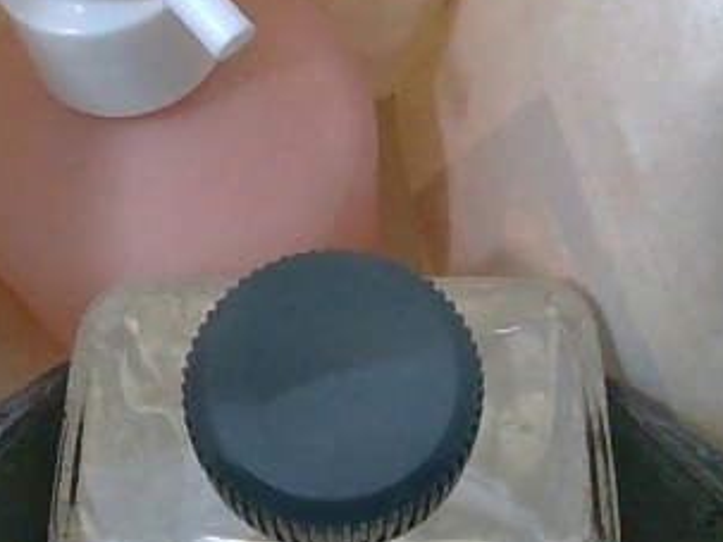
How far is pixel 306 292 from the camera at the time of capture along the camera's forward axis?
0.325 ft

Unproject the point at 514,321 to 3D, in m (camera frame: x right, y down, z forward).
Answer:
(0.020, 0.007, 0.122)

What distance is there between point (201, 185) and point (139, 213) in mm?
11

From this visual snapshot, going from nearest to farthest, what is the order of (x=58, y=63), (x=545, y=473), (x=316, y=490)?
(x=316, y=490) → (x=545, y=473) → (x=58, y=63)

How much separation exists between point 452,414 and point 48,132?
0.097 metres

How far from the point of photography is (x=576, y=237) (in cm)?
14.2

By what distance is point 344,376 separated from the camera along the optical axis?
9.5 cm

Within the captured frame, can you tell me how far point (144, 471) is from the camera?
0.363 ft

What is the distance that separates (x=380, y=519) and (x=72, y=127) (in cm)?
9.6

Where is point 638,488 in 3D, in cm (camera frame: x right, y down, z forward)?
(3.4, 2.7, 11.6)

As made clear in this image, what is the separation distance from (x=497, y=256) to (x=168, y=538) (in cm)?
9.1

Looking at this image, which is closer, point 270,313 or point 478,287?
point 270,313

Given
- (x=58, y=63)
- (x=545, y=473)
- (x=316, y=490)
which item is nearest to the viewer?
(x=316, y=490)

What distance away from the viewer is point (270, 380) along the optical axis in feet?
0.311

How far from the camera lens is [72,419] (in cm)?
11.3

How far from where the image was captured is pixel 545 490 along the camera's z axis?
113mm

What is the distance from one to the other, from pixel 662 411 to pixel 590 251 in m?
0.026

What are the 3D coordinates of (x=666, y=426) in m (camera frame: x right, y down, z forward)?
(0.039, 0.020, 0.118)

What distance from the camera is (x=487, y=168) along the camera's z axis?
0.176 m

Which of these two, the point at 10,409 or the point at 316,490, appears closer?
the point at 316,490

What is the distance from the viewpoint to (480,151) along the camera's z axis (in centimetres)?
18.0

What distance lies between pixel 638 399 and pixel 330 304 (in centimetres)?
5.3
